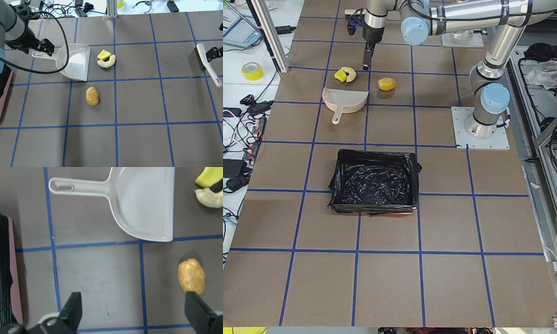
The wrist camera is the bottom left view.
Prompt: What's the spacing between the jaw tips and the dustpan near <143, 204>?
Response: Around 339 mm

